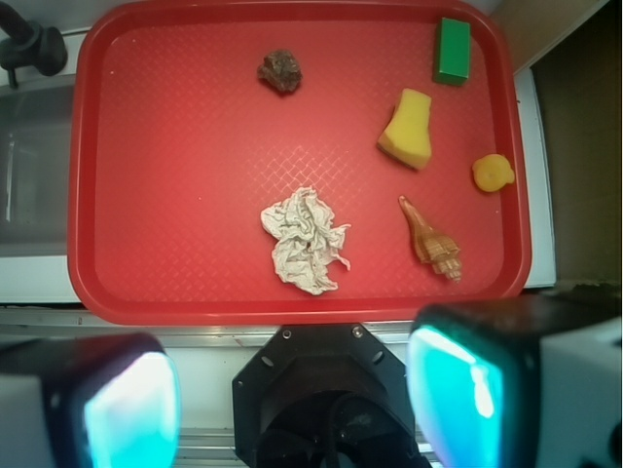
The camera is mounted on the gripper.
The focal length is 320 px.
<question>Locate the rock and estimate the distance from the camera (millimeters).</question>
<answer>x=280, y=69, 289mm</answer>
